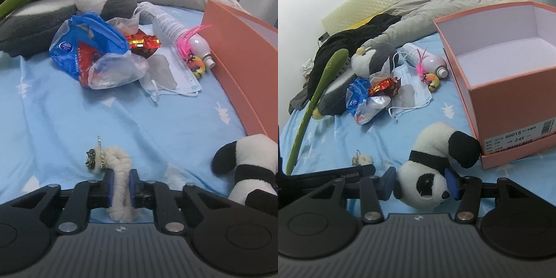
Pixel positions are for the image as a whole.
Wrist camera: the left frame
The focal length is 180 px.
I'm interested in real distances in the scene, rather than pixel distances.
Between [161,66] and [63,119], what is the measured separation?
17.1cm

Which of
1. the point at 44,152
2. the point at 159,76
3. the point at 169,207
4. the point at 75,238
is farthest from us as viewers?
the point at 159,76

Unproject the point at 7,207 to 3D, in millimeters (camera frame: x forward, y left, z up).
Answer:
(59, 56, -31)

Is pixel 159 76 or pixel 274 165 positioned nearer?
pixel 274 165

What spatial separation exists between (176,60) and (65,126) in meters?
0.214

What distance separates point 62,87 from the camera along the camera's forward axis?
220 mm

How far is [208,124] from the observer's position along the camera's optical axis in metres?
0.228

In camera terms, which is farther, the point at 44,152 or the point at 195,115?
the point at 195,115

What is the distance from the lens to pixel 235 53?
0.237 meters

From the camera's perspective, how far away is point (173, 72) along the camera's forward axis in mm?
270

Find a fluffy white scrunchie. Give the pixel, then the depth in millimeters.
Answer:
[119, 173], 141 millimeters

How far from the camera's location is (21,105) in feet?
0.633

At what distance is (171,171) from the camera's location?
17.4 cm

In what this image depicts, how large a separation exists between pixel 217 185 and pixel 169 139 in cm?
7.5

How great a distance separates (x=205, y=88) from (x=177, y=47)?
87 mm

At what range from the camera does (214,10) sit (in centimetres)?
26.0

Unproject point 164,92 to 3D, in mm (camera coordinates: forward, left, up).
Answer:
(244, -36, 64)

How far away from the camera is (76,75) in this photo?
236 mm
